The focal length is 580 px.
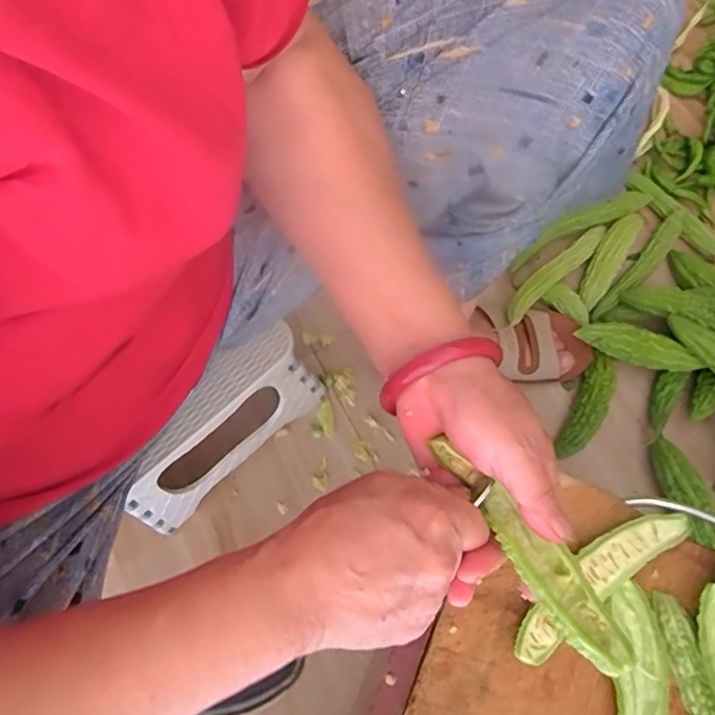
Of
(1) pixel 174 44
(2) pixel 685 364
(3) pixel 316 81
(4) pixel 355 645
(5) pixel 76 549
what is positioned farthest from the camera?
(2) pixel 685 364

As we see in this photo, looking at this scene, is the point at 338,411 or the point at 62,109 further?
the point at 338,411

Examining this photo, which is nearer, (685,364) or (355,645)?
(355,645)

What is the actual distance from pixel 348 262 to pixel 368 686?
46.8cm

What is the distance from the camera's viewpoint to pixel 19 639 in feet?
0.770

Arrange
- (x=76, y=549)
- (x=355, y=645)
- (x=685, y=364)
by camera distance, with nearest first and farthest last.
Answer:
1. (x=355, y=645)
2. (x=76, y=549)
3. (x=685, y=364)

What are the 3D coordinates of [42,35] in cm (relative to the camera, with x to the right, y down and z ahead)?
(-9.8, -10.0, 18.0)

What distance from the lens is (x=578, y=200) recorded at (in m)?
0.532

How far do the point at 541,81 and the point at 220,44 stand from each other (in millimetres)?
195

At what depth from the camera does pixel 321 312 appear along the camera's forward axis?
709mm

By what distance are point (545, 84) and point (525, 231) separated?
118 millimetres

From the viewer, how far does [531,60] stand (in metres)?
0.333

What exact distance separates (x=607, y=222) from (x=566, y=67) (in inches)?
17.97

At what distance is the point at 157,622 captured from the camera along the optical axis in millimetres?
248

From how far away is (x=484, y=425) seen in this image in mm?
298

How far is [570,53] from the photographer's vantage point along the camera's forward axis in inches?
13.01

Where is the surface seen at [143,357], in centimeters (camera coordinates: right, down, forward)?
(-11.7, 0.0, 31.7)

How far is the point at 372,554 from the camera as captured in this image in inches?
10.80

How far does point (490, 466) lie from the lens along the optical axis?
0.992ft

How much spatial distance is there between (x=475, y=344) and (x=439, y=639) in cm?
21.4

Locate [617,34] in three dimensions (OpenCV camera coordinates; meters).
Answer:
(0.146, -0.181, 0.326)

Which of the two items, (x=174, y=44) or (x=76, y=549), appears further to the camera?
(x=76, y=549)

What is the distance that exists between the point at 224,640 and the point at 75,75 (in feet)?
0.737
